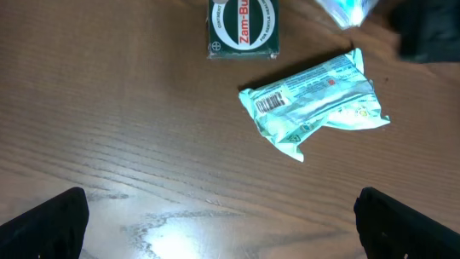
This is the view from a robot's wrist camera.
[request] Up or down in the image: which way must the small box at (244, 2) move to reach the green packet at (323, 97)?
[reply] down
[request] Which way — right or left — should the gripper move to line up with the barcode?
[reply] right
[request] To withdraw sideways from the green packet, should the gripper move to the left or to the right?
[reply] left
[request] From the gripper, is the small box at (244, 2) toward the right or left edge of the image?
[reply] right
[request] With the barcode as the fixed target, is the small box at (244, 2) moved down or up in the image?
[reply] down
